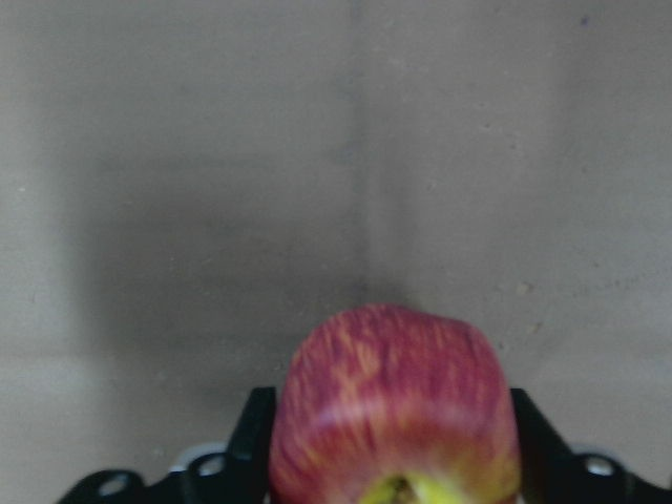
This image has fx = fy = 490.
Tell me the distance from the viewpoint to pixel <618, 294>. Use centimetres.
14.7

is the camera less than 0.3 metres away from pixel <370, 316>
Yes

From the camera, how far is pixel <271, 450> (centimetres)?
11.5

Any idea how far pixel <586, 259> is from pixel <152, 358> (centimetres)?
13.7

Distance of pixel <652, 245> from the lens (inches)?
5.6

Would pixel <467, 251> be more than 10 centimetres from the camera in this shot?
Yes

